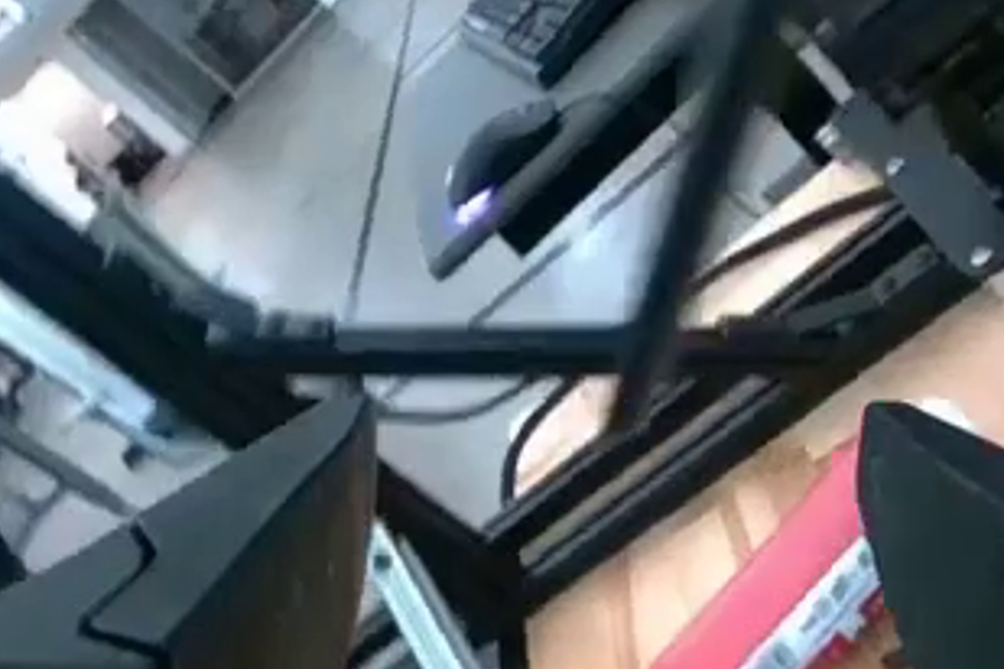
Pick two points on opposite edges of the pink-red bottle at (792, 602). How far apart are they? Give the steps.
Physical size ≈ 5.0 cm
Edges: (746, 562), (849, 651)
Apparent size = √((849 - 746)² + (651 - 562)²) = 136 px
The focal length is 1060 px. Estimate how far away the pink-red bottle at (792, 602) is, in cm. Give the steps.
Distance from the camera = focal length · physical size / apparent size = 1060 · 5.0 / 136 = 39.0 cm
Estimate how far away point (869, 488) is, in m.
0.10
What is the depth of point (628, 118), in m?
0.84
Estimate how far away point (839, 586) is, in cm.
39.7
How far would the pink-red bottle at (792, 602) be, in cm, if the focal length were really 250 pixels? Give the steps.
Distance from the camera = focal length · physical size / apparent size = 250 · 5.0 / 136 = 9.2 cm
